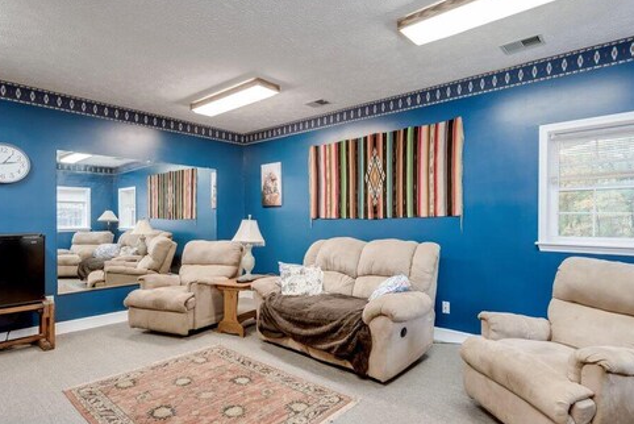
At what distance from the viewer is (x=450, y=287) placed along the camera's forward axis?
147 inches

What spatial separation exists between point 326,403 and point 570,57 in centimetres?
343

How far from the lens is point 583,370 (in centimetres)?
167

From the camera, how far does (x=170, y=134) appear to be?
525 cm

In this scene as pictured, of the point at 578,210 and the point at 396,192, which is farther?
the point at 396,192

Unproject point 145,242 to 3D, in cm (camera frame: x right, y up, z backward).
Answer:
(-223, -41, -496)

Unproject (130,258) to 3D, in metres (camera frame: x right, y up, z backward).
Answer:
(-2.38, -0.61, -4.88)

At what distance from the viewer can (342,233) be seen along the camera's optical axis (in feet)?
15.6

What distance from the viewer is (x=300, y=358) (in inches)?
130

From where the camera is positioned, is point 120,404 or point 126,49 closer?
point 120,404

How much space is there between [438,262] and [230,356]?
7.20 feet

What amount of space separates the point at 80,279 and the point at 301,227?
8.92 feet

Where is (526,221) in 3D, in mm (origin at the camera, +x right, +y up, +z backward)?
(1948, -93, -3219)

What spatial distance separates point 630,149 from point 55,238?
5.69m

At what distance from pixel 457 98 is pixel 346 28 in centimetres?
162

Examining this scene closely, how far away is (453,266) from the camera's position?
12.2 ft

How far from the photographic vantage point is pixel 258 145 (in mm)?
5951

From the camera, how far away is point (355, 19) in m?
2.57

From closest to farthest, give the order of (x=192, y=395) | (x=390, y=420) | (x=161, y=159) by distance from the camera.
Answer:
1. (x=390, y=420)
2. (x=192, y=395)
3. (x=161, y=159)

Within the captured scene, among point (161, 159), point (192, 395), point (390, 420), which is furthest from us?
point (161, 159)

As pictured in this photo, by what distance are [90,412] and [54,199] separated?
107 inches

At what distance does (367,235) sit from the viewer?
448cm

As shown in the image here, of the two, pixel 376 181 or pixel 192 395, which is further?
pixel 376 181
